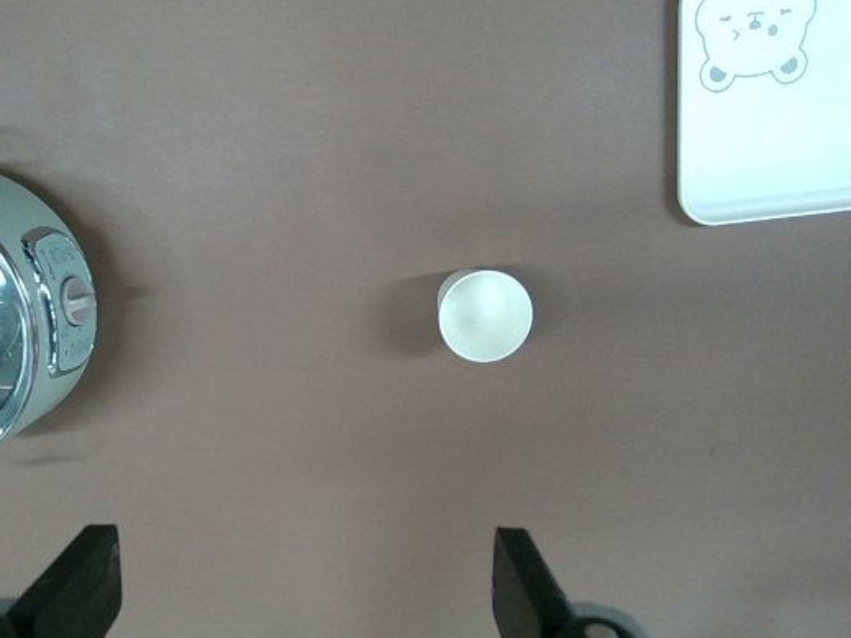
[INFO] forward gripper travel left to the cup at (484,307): 37.3 cm.
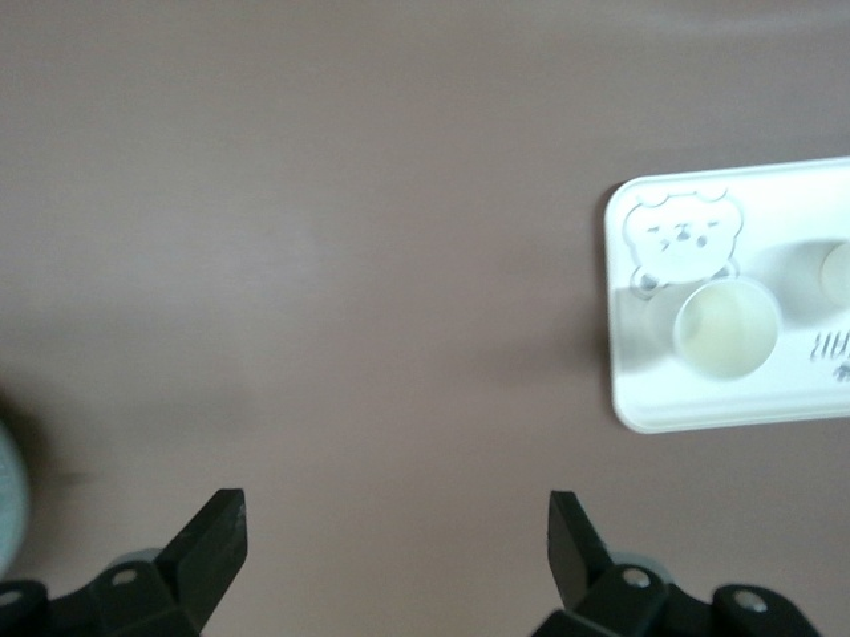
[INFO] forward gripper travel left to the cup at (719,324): 28.9 cm.
